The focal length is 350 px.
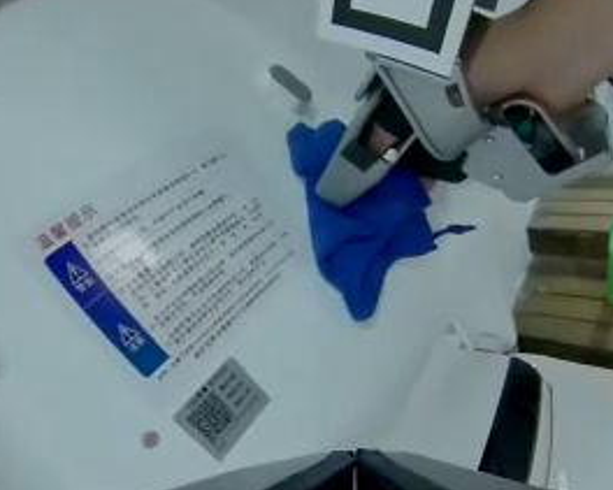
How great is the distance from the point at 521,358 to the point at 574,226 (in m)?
0.814

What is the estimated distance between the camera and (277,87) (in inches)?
10.62

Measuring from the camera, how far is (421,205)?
23.1 cm

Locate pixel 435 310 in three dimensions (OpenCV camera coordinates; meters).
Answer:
(0.129, 0.065, 0.334)

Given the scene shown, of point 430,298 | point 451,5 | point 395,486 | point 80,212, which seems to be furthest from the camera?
point 430,298

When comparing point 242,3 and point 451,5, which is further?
point 242,3

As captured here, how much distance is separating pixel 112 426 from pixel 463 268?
14.31 inches

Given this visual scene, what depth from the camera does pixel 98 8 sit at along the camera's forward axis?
196mm

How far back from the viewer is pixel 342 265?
0.258m

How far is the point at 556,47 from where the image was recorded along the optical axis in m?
0.124

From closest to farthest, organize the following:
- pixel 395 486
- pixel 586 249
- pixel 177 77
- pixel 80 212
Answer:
1. pixel 395 486
2. pixel 80 212
3. pixel 177 77
4. pixel 586 249

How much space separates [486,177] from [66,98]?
0.784 feet

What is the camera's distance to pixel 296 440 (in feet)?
0.709

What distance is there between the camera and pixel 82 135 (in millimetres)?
182

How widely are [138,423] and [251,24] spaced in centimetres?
29.6

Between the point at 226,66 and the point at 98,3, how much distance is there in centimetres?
9.8

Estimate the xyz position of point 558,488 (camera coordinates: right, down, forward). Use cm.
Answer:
(21.2, 21.0, 21.4)

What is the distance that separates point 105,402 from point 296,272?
5.62 inches

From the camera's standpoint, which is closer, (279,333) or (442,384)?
(279,333)

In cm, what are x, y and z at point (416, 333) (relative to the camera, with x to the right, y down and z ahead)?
(10.3, 8.3, 31.1)

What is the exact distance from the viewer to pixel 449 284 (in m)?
0.354

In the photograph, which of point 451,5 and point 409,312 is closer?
point 451,5

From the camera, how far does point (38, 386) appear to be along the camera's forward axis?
0.468 feet
